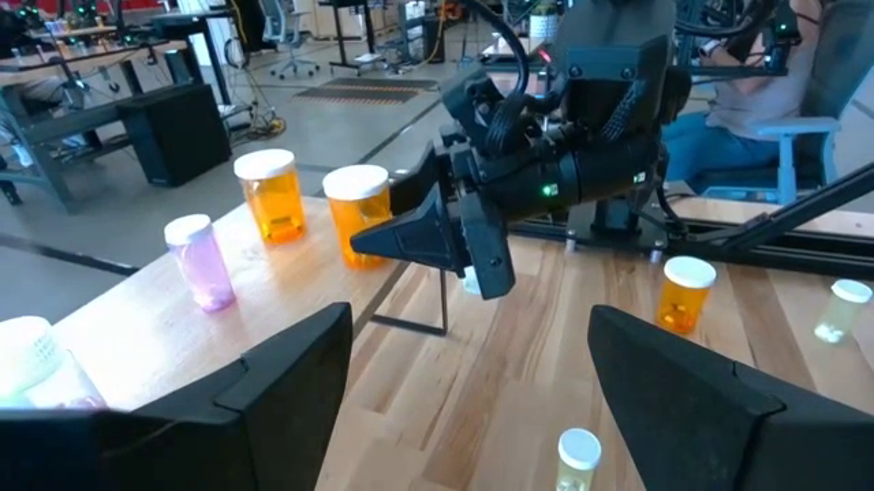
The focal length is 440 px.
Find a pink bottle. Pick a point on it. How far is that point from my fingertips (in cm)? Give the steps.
Where the fingertips would meet: pixel (480, 326), depth ≈ 11.0 cm
Pink bottle: pixel (189, 236), depth ≈ 26.9 cm
Ahead = object depth − fingertip depth = 26.9 − 11.0 = 15.9 cm
Right of the fingertips ≈ -16.4 cm
Down from the fingertips ≈ -2.7 cm
Total distance = √(ahead² + right² + down²) = √(15.9² + (-16.4)² + (-2.7)²) = 23.0 cm
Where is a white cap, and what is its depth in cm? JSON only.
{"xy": [690, 272], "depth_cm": 43.4}
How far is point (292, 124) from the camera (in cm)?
405.1
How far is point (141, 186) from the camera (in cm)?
318.3
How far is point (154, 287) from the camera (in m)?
0.32
